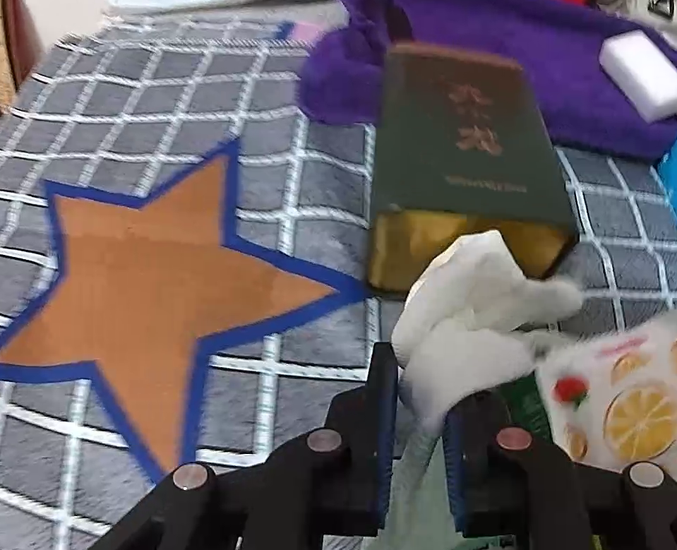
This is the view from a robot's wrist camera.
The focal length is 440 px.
* **nearer the camera, the surface at column 466, row 416 or the surface at column 634, row 303:** the surface at column 466, row 416
* **nearer the camera, the surface at column 633, row 100 or the surface at column 359, row 214:** the surface at column 359, row 214
* **nearer the camera, the surface at column 445, row 428 or the surface at column 329, row 6:** the surface at column 445, row 428
* **distance from the surface at column 329, row 6 to the surface at column 359, row 214:** 253 mm
